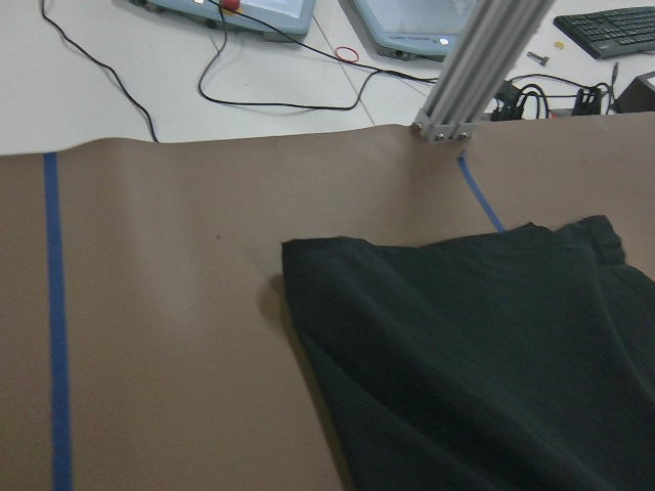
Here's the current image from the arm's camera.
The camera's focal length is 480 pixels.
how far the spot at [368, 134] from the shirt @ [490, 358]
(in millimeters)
264 millimeters
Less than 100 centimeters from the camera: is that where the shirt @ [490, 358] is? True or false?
true
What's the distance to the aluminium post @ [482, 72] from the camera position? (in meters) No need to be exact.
0.47 meters
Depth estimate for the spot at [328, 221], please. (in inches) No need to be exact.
17 inches
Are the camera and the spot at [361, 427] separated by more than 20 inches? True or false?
false
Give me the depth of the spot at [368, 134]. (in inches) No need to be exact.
20 inches
